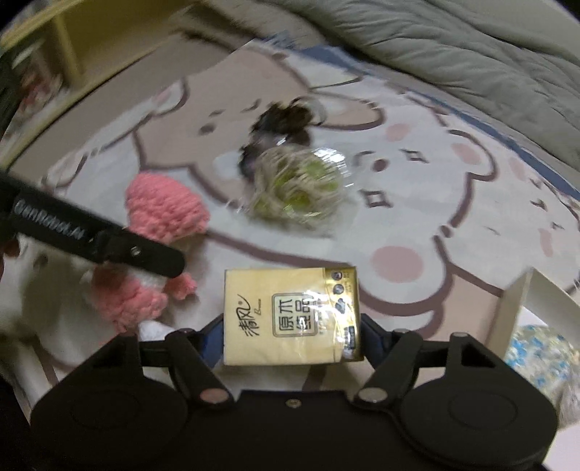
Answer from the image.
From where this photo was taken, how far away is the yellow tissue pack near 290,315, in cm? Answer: approx. 12.0 cm
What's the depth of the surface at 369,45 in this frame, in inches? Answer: approx. 18.4 in
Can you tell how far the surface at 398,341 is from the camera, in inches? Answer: approx. 3.3 in
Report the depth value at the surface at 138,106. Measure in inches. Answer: approx. 14.1 in
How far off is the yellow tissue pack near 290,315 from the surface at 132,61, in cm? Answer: approx. 83.0 cm
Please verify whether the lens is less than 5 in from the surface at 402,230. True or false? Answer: false
